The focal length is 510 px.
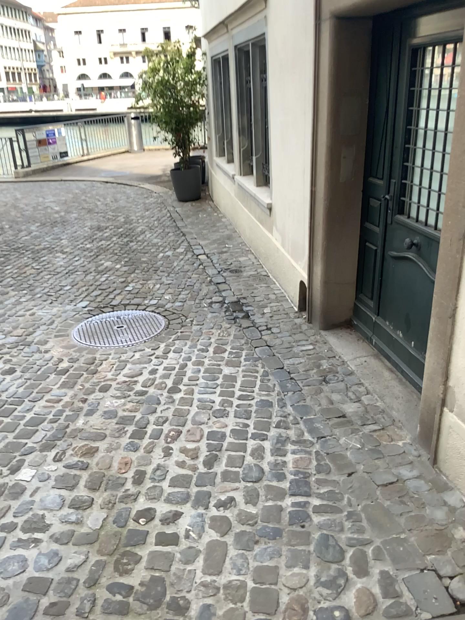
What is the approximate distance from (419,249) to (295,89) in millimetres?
1815

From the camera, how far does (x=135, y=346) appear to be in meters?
3.61

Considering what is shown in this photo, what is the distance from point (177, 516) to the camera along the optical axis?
6.82ft

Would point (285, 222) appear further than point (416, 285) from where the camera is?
Yes

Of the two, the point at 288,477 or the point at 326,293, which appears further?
the point at 326,293

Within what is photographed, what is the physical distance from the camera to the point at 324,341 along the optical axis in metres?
3.57

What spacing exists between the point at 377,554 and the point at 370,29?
2734 mm

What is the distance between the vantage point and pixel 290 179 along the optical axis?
4219 millimetres

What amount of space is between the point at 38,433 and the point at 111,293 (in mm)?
2145

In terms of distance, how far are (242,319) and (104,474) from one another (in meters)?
1.91

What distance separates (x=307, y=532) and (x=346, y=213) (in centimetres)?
210

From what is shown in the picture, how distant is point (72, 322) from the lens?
4.05 metres

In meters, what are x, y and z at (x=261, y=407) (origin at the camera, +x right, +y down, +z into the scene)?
(0.17, 0.57, 2.84)

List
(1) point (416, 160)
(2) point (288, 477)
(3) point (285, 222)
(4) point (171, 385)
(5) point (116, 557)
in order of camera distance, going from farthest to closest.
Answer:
(3) point (285, 222) → (4) point (171, 385) → (1) point (416, 160) → (2) point (288, 477) → (5) point (116, 557)

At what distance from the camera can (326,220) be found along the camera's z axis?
345 centimetres

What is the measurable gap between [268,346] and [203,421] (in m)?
0.98

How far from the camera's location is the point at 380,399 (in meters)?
2.86

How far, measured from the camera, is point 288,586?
1.76m

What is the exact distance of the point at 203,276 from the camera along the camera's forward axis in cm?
497

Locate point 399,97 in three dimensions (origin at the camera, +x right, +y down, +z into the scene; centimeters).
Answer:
(91, -111, 276)

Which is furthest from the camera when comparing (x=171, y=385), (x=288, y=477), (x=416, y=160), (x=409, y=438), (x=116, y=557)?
(x=171, y=385)

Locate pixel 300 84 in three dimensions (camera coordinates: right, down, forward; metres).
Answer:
(0.50, -1.60, 3.75)

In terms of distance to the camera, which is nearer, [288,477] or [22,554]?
[22,554]
